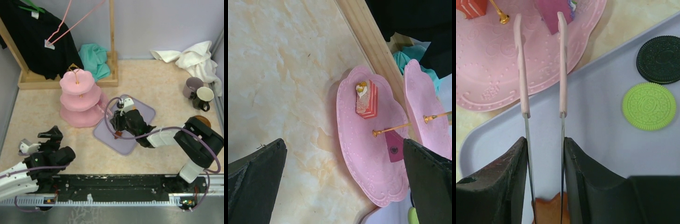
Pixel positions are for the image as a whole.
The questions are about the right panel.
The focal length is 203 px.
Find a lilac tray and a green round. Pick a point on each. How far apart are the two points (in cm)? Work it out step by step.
Lilac tray: pixel (587, 126), depth ≈ 19.7 cm
Green round: pixel (649, 106), depth ≈ 17.8 cm
Offset in the image plane ≈ 5.5 cm
Depth offset = 19.7 - 17.8 = 1.9 cm
Total distance = √(offset in the image plane² + depth offset²) = √(5.5² + 1.9²) = 5.8 cm
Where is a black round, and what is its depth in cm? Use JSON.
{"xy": [665, 59], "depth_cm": 18.1}
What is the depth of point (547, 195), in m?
0.192
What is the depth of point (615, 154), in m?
0.183
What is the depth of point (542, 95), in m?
0.214
